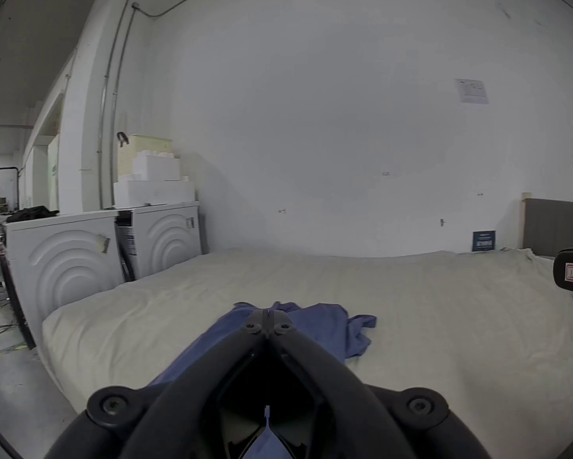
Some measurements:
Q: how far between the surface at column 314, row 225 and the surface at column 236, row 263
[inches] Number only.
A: 20.5
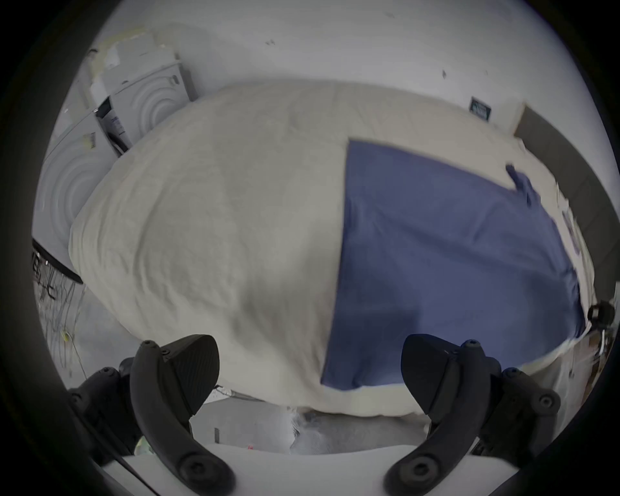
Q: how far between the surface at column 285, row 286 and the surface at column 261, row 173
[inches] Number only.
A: 6.9
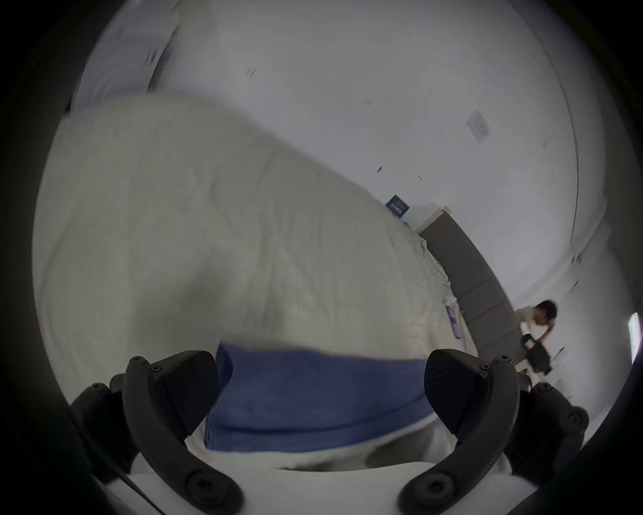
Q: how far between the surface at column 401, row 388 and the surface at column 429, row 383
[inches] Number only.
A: 12.7
